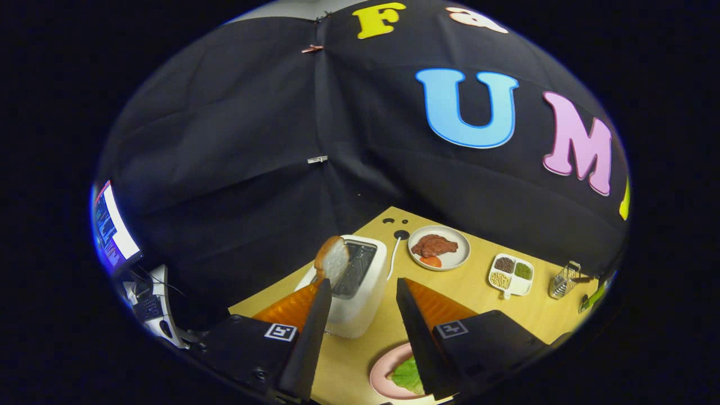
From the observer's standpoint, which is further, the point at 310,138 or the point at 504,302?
the point at 310,138

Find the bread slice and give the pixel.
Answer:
[332, 260]

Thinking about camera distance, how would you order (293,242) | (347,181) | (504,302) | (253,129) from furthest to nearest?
1. (347,181)
2. (293,242)
3. (253,129)
4. (504,302)

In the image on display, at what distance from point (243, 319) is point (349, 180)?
932 mm

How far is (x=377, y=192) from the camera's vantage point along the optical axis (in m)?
0.897

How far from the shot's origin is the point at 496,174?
47.2 centimetres

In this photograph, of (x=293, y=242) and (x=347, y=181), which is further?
(x=347, y=181)

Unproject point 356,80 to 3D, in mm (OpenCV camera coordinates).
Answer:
(-38, -636, 603)

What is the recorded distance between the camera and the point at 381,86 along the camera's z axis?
1.840ft

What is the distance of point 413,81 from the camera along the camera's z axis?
472 mm

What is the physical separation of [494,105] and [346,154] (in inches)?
27.87

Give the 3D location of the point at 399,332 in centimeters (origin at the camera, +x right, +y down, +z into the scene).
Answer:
(7.4, 30.6, 31.3)

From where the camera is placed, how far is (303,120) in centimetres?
74.4

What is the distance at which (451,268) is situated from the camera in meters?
0.442

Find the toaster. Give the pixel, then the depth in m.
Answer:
(360, 292), 0.265 m

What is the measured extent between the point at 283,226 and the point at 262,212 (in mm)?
136

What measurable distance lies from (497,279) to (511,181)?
34.3 cm

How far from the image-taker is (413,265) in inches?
19.44

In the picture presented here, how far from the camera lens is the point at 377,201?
933mm
